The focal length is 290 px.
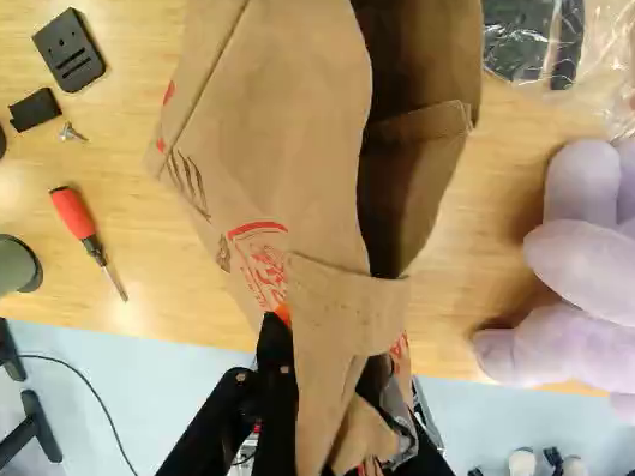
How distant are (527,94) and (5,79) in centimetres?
58.0

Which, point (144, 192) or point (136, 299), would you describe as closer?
point (144, 192)

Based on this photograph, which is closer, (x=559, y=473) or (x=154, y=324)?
(x=154, y=324)

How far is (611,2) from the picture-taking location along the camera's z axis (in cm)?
27.5

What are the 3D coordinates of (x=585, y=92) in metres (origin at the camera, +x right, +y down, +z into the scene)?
(0.267, -0.145, 0.300)

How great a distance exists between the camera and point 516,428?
4.494 ft

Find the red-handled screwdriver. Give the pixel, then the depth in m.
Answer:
[82,226], 0.350 m

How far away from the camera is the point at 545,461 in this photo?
142.7 centimetres

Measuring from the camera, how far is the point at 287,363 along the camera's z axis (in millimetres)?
120

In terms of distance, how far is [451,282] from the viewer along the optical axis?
373 millimetres

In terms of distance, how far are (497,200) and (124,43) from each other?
445 mm

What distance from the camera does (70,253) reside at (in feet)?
1.269

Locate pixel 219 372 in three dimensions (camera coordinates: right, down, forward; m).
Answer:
(-0.471, 0.644, 1.309)

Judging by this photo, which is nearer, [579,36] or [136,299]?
[579,36]

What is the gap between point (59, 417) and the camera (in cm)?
148.4

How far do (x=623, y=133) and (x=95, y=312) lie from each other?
2.312 ft

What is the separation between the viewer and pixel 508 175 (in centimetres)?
33.0

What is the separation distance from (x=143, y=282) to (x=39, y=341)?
1.541 metres
